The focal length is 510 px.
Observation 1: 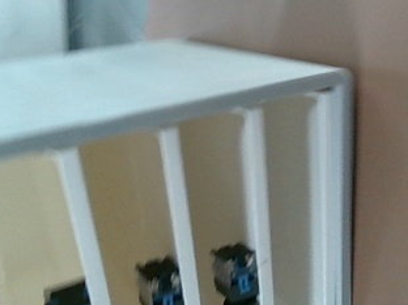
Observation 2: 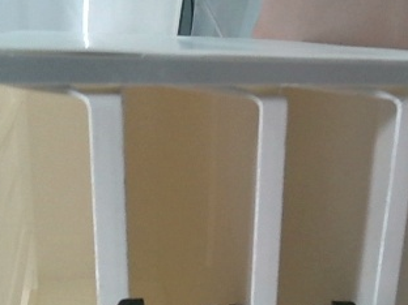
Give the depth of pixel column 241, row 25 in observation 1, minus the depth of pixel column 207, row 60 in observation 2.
358 millimeters
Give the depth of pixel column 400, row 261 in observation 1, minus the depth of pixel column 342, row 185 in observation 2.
112 millimeters
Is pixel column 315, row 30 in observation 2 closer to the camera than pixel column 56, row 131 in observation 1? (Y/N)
N
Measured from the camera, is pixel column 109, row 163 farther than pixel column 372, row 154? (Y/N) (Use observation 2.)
N
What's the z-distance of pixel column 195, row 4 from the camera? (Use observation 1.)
638 millimeters
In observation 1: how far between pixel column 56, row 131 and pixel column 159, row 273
158 millimeters
